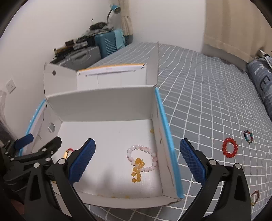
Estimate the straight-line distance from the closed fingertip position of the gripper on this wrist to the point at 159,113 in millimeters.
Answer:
81

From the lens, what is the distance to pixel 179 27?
30.42 inches

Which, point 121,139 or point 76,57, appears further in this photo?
point 76,57

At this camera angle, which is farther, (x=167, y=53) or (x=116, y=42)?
(x=116, y=42)

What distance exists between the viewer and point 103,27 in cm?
78.3

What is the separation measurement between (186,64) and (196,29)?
0.512 m

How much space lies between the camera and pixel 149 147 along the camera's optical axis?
0.255 meters

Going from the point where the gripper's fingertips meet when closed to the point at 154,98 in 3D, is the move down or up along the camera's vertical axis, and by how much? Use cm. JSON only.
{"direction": "up", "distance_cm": 6.5}

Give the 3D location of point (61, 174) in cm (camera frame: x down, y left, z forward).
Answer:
(4.4, 5.3, 4.7)

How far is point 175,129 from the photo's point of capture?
0.293m

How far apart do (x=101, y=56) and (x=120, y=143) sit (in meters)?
0.925

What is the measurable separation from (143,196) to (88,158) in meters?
0.173

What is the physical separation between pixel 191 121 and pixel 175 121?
5.5 centimetres

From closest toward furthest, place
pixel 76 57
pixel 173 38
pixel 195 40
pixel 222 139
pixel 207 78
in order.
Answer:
pixel 222 139, pixel 207 78, pixel 76 57, pixel 195 40, pixel 173 38

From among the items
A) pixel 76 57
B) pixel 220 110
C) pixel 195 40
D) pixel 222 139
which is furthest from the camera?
pixel 195 40

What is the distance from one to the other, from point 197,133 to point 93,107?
0.314m

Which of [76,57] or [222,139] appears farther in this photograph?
[76,57]

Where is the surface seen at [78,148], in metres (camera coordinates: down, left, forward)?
(0.107, 0.170, 0.248)

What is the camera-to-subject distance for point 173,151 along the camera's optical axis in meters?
0.133

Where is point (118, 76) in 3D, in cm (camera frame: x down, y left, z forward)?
(-15.4, 9.4, 44.5)

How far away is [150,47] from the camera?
92.1cm

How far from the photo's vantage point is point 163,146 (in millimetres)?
173

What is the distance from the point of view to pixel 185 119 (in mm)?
320

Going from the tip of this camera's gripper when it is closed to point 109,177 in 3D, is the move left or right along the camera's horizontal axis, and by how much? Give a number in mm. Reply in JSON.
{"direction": "left", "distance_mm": 69}

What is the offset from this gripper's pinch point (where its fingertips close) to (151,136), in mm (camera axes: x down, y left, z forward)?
(34, -32, 147)

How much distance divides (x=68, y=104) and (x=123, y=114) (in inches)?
6.60

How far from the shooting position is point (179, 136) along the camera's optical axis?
10.75 inches
